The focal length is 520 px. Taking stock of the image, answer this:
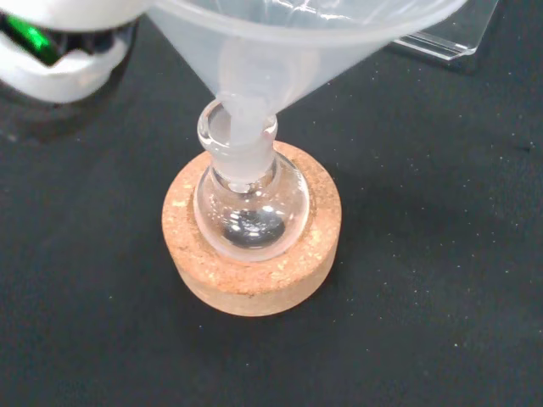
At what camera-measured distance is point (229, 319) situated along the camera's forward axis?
0.759 feet

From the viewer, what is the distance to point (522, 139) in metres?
0.281

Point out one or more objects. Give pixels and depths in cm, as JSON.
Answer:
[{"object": "flask", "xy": [250, 204], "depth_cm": 20.6}]

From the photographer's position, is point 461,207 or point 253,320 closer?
point 253,320

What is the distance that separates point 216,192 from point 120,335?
0.080m

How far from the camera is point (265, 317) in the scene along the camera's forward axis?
232mm

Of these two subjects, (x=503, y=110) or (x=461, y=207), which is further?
(x=503, y=110)

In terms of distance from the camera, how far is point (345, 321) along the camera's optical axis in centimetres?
23.1

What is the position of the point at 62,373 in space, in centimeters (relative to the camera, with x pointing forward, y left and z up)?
(22.0, 8.9, -7.1)

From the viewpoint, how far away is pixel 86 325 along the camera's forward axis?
0.756 ft

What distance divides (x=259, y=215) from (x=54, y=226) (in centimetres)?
11.1

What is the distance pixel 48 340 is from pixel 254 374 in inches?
3.58

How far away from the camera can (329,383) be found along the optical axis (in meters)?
0.218

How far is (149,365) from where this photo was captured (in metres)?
0.222

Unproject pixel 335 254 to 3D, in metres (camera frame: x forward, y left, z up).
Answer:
(0.247, -0.029, -0.024)

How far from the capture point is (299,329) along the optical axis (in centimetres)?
22.9

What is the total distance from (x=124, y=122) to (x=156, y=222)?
0.222ft

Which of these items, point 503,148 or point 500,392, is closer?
point 500,392
